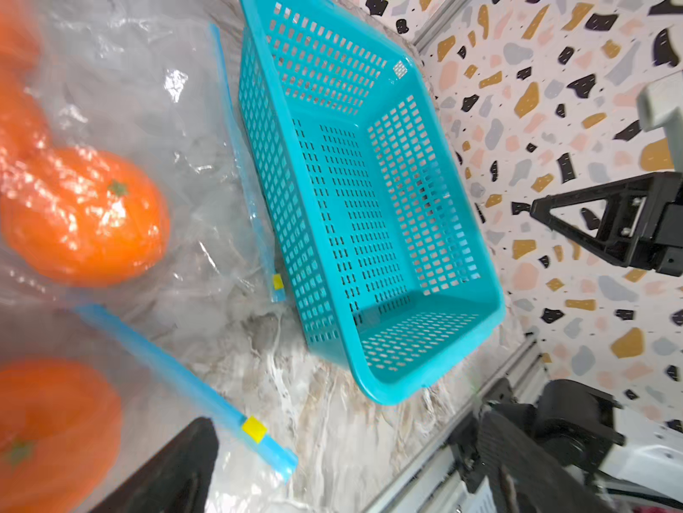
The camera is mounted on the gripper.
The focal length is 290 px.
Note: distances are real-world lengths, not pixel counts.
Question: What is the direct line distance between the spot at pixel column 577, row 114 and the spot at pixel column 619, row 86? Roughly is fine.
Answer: Approx. 64 millimeters.

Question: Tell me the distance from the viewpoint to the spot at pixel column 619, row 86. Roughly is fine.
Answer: Approx. 504 millimeters.

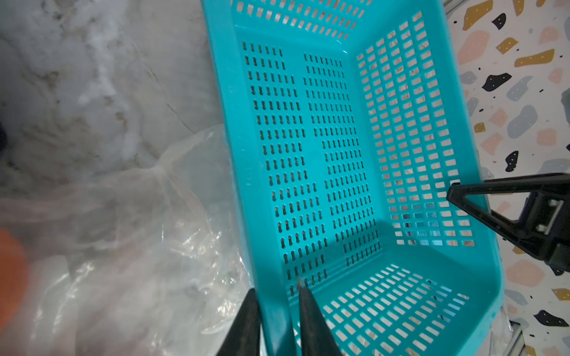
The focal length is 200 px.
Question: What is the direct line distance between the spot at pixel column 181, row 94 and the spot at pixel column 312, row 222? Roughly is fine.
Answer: Approx. 166 millimeters.

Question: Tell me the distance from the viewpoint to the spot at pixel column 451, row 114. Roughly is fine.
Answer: Approx. 207 millimeters.

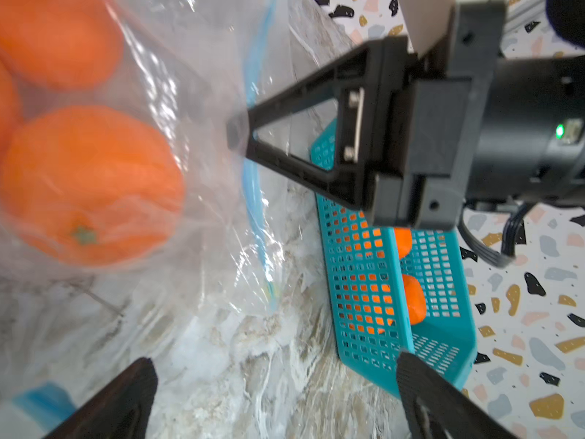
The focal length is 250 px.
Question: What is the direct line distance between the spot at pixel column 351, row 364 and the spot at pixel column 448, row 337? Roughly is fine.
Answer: Approx. 220 millimeters.

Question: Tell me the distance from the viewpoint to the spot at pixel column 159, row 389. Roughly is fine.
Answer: Approx. 164 millimeters.

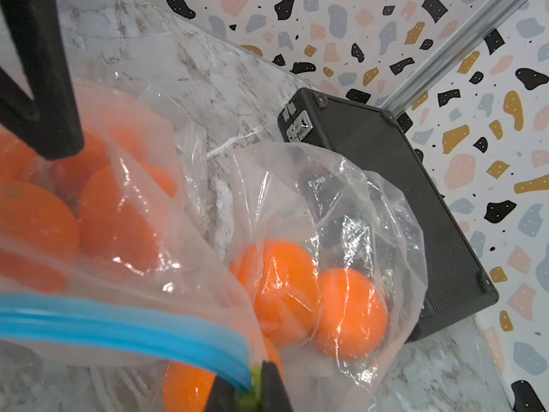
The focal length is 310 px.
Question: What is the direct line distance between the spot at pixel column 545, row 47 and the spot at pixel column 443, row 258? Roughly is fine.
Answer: Approx. 381 millimeters.

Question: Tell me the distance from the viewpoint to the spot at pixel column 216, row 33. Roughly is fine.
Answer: Approx. 553 millimeters.

